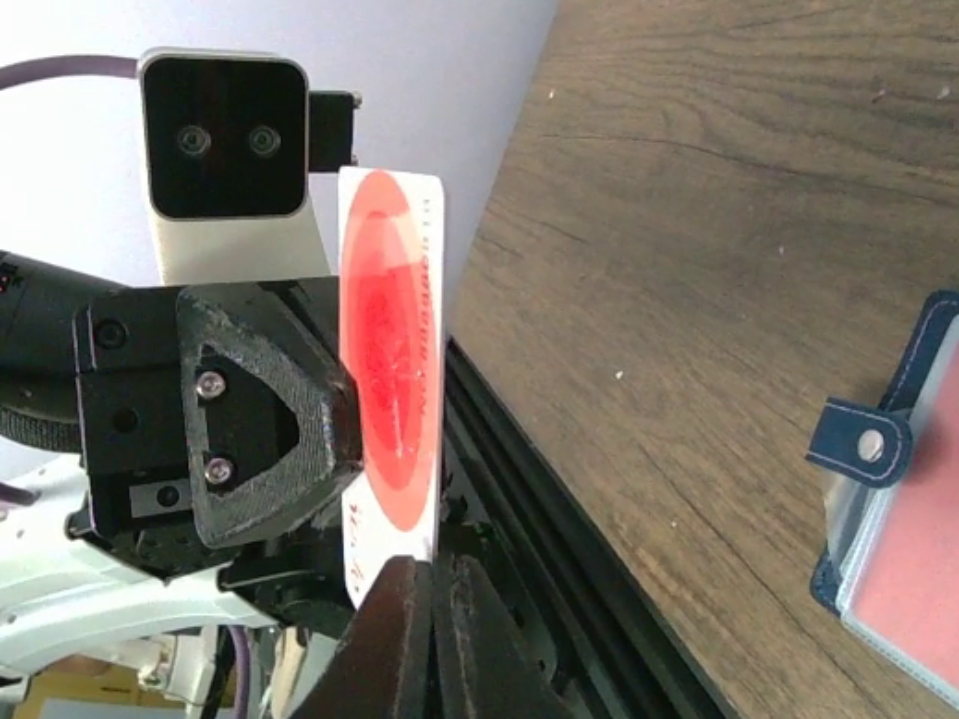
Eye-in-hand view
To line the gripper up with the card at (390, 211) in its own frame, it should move 0.007 m to the left and 0.042 m up.
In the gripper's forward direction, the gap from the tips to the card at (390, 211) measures 0.037 m.
